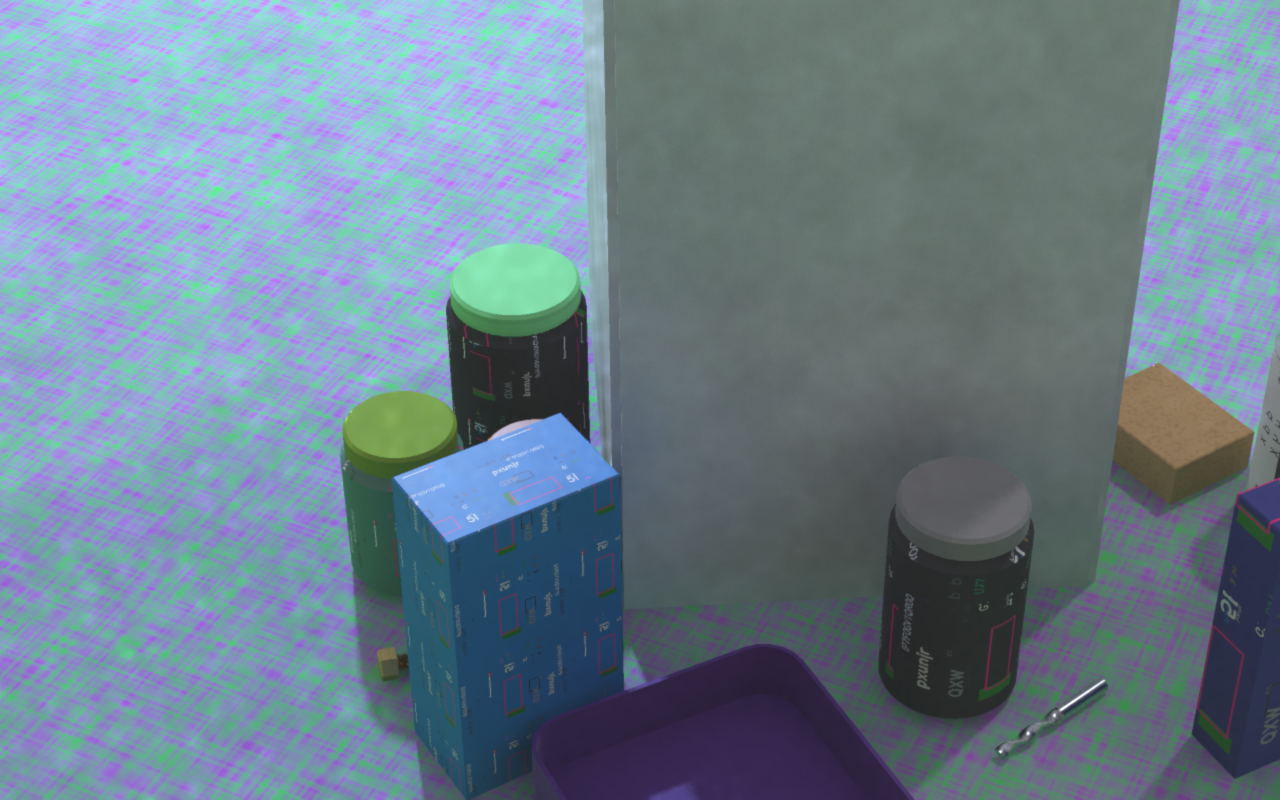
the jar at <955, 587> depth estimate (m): 1.23
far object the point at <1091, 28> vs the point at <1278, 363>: point at <1278, 363>
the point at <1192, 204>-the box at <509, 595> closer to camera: box at <509, 595>
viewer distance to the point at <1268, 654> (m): 1.21
